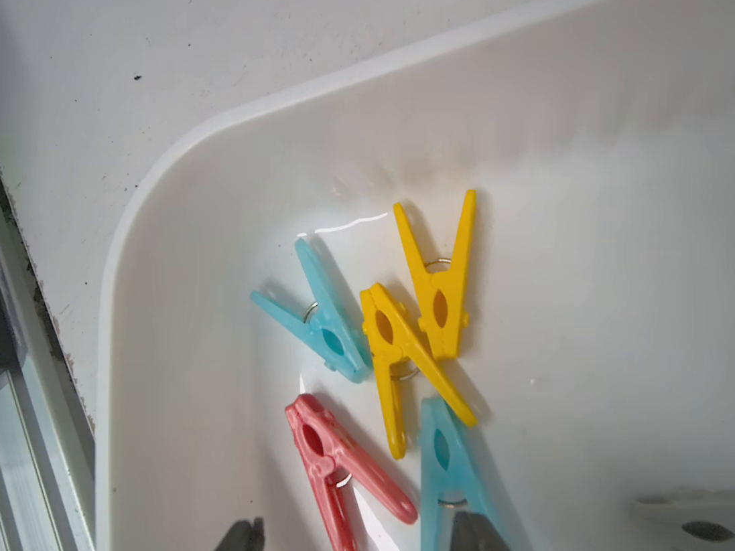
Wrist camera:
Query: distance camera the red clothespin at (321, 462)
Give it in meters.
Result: 0.159 meters.
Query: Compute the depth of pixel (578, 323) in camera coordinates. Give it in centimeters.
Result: 15.5 centimeters.
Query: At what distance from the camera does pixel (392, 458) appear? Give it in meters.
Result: 0.160 meters.
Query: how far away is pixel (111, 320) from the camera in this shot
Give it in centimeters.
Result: 11.8 centimeters.
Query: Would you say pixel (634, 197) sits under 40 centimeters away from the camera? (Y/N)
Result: Y.
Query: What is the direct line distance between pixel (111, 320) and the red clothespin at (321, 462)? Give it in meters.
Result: 0.084 meters.
